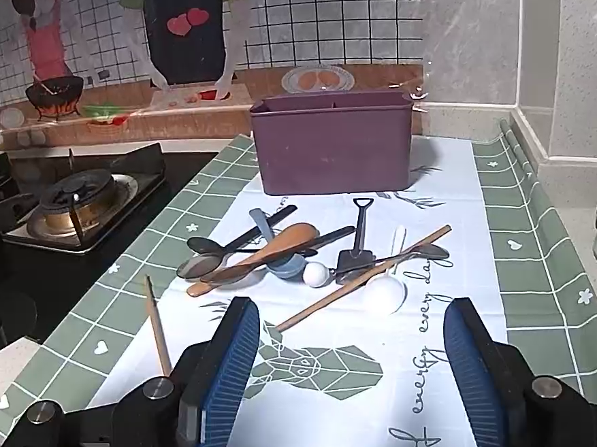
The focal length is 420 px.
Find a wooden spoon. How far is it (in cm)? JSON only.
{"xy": [301, 231], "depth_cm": 42.7}
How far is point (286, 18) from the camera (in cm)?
60.6
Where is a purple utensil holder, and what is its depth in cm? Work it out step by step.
Location: (316, 143)
Edges: (255, 146), (410, 139)
Span in pixels = sqrt((410 - 255)^2 + (146 - 139)^2) = 155 px
Physical span ≈ 18.0 cm
Distance from the camera = focal length * physical span / span in pixels = 420 * 18.0 / 155 = 48.8 cm
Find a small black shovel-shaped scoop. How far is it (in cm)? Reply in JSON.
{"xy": [354, 259], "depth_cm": 38.8}
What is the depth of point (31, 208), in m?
0.503
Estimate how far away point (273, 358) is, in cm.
29.2
